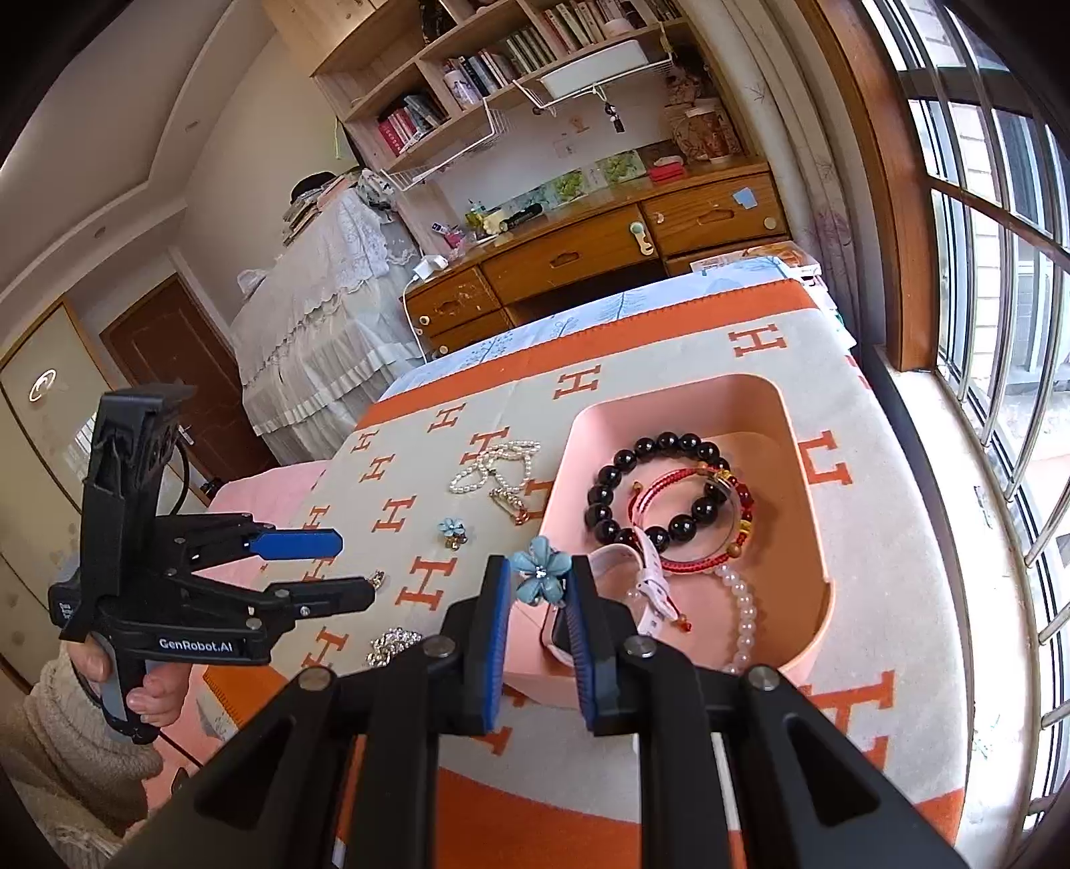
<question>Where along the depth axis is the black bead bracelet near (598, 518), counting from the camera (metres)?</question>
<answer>Around 0.234 m.</answer>
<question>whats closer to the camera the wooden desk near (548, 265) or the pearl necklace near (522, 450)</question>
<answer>The pearl necklace.</answer>
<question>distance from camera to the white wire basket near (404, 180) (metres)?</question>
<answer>Around 1.172 m.</answer>
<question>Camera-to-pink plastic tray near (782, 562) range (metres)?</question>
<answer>Around 0.166 m.</answer>
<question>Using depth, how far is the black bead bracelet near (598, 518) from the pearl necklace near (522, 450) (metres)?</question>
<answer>Around 0.129 m.</answer>
